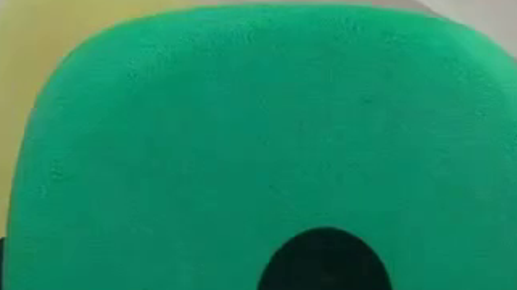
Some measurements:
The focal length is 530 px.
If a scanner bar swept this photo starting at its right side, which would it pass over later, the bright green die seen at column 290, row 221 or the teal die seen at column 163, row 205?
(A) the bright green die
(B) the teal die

B

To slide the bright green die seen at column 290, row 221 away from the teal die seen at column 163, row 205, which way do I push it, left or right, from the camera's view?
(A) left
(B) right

B

